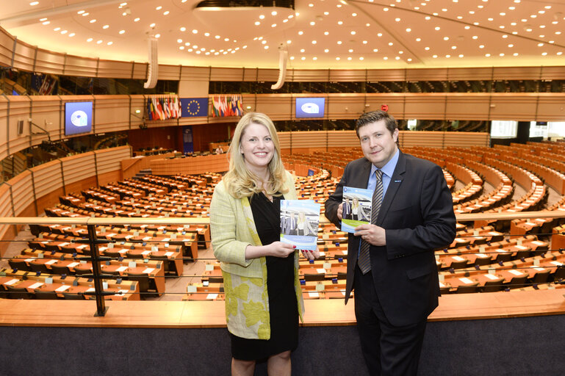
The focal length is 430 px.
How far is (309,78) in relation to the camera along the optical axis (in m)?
29.6

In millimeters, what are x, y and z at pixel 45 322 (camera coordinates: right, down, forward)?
(-1617, 919, 2922)

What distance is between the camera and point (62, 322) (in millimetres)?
2916

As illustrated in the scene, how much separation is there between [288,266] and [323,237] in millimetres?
6777

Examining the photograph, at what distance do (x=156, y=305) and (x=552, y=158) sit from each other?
20.9 meters

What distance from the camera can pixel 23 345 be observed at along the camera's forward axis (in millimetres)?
2953

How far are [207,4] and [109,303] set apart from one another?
14640 mm

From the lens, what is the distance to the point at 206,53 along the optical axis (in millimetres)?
22953

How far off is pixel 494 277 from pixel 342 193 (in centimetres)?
540

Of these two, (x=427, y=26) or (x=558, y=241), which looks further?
(x=427, y=26)

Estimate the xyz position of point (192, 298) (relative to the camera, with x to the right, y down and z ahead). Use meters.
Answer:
(-1.40, 1.72, 6.68)

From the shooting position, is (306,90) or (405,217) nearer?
(405,217)

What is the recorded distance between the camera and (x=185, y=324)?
284 centimetres

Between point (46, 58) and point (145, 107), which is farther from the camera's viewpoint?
point (145, 107)

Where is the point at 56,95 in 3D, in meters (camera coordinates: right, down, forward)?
(-9.29, -3.83, 17.67)

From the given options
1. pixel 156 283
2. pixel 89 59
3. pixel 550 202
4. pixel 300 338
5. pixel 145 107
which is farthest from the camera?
pixel 145 107

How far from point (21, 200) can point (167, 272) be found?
8.13 meters

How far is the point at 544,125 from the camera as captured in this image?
28.2 meters

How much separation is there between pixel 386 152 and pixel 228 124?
29026 millimetres

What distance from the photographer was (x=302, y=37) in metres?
21.8

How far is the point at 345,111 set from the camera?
30078mm

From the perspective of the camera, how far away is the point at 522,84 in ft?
88.1

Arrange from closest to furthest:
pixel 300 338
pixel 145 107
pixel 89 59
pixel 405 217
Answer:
pixel 405 217 < pixel 300 338 < pixel 89 59 < pixel 145 107
